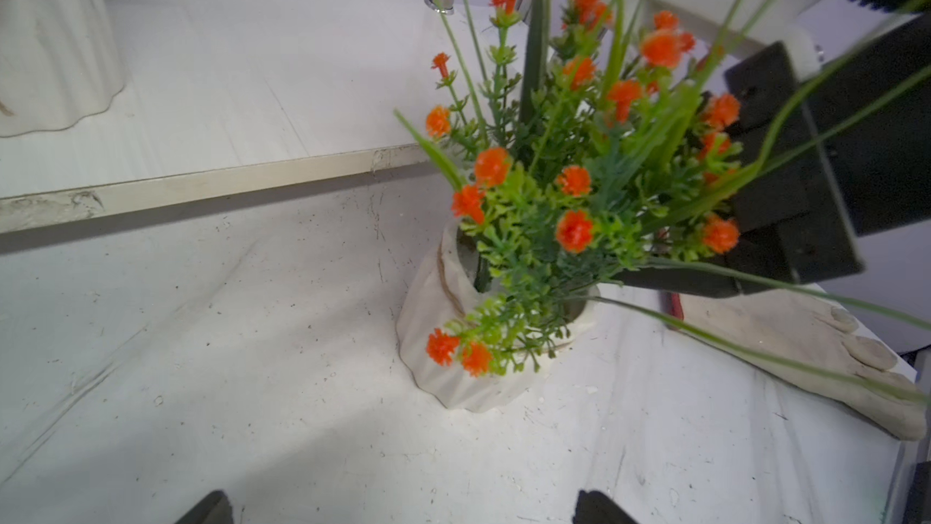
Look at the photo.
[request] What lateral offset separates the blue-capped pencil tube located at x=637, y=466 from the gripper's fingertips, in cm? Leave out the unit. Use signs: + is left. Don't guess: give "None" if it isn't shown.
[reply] None
